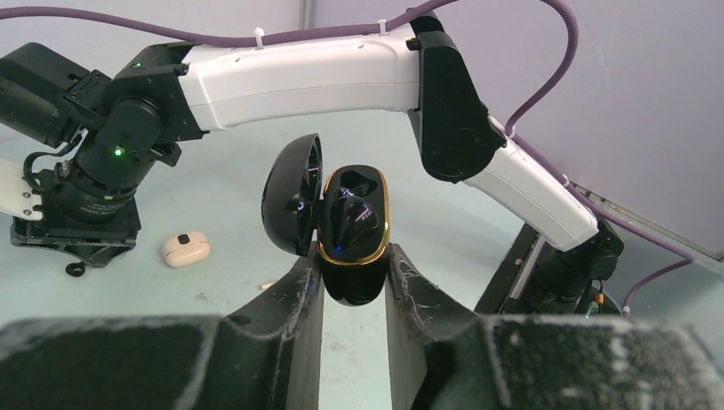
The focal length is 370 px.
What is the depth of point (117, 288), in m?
0.421
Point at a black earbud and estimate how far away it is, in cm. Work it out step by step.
Position in the image: (355, 219)
Edges: (332, 223), (378, 218)
Size in the image = √((378 − 332)² + (223 − 218)²) = 46 px
True size ≈ 1.4 cm
Distance from the camera = focal length × true size / size in the image = 370 × 1.4 / 46 = 11.3 cm
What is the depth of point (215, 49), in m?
0.286
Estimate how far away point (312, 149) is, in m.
0.125
